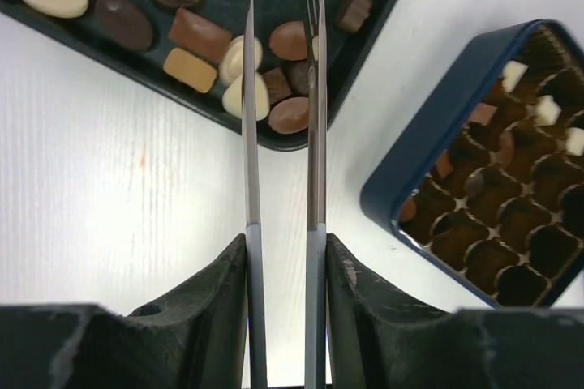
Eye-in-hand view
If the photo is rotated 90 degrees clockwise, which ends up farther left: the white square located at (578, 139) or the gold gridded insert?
the gold gridded insert
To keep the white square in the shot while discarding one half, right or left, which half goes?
left
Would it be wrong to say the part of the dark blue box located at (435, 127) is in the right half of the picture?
no
